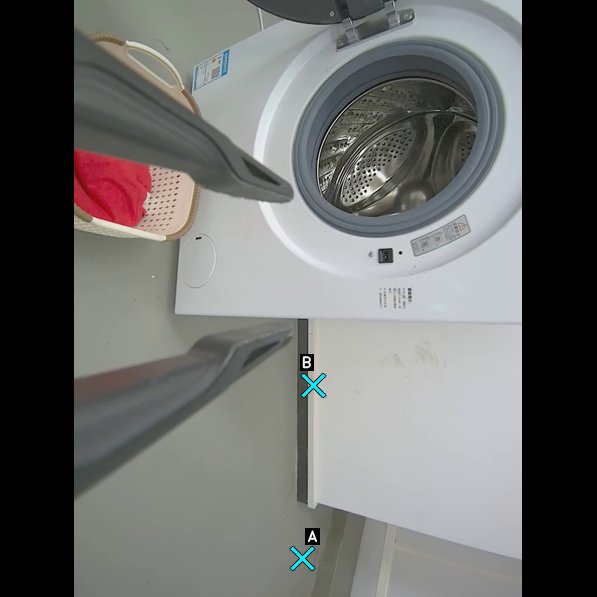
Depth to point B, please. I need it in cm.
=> 116.0 cm
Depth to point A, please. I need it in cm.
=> 122.8 cm
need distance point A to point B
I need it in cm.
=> 64.4 cm
